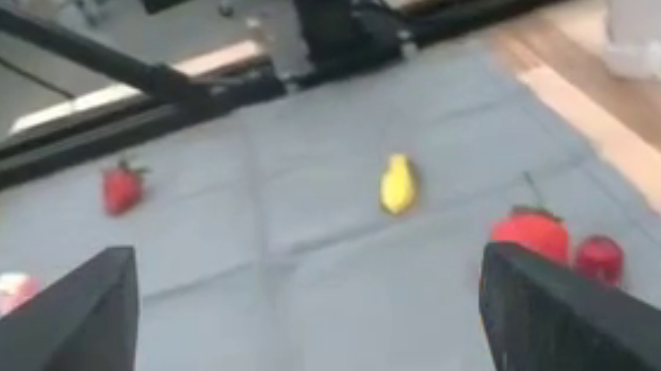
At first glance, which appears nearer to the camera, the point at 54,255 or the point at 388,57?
the point at 54,255

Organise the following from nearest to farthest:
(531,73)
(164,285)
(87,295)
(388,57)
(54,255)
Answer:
(87,295) < (164,285) < (54,255) < (531,73) < (388,57)

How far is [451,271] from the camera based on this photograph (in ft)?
1.396

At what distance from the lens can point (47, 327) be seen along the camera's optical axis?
0.076 m

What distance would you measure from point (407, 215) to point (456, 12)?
290mm

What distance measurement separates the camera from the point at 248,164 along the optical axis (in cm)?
58.7

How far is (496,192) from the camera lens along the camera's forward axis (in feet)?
1.566

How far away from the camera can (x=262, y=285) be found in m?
0.455

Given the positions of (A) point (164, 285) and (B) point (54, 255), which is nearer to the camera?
(A) point (164, 285)

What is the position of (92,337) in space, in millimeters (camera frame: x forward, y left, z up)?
(82, 26, -17)

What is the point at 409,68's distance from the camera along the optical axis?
2.150ft

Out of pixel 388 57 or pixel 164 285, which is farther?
pixel 388 57

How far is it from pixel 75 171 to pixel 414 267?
0.362 m

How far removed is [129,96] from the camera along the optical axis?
2.412 ft

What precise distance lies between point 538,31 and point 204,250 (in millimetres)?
344

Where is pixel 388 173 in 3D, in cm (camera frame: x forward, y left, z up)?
(51.1, -3.7, 0.8)

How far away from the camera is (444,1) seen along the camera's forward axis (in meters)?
0.732

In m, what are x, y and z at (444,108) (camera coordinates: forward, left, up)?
(0.583, -0.084, 0.059)

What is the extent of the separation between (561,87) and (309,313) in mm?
267

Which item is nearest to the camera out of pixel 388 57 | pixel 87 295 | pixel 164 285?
pixel 87 295

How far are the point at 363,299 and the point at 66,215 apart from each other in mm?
292

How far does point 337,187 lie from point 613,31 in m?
0.223

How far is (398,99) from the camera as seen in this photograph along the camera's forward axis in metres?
0.614
